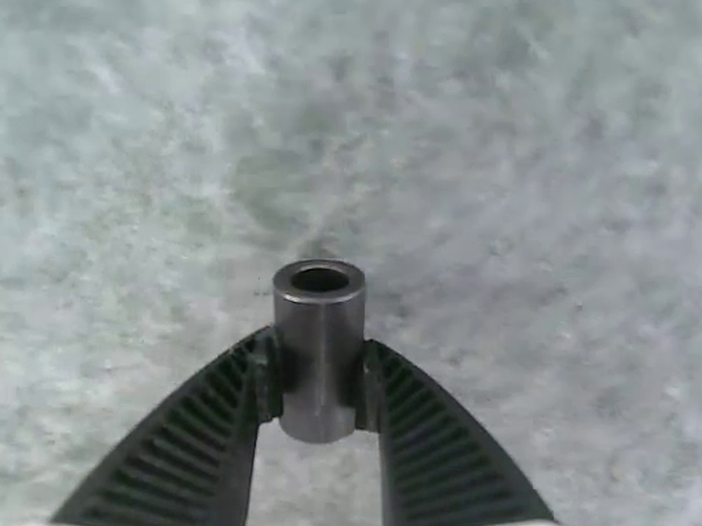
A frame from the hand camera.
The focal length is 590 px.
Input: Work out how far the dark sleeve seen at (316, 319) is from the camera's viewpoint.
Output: about 11.3 cm
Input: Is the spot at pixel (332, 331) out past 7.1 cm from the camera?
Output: yep
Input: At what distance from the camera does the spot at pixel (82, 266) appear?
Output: about 13.9 cm
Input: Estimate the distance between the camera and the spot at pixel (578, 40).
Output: about 12.6 cm
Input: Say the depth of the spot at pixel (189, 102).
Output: about 13.2 cm
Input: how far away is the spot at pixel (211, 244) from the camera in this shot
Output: about 13.7 cm
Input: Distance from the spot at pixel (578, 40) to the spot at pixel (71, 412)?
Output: about 14.5 cm
